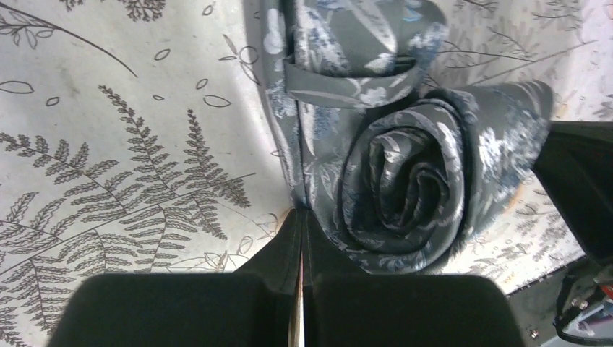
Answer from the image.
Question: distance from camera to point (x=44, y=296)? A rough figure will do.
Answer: Around 12 cm.

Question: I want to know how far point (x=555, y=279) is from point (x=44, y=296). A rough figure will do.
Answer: Around 39 cm.

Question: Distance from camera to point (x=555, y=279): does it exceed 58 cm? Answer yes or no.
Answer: No.

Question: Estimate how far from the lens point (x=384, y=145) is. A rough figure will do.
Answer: Around 11 cm.

